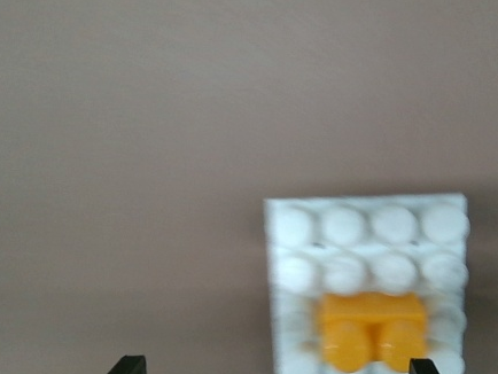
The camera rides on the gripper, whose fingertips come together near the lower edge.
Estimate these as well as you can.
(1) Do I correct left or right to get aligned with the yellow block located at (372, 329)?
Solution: Looks like right.
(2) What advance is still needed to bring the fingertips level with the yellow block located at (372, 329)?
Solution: Roughly 3.8 in.
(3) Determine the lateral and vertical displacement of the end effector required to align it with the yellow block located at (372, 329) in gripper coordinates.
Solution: You'd move 1.9 in to the right and 0.9 in down.
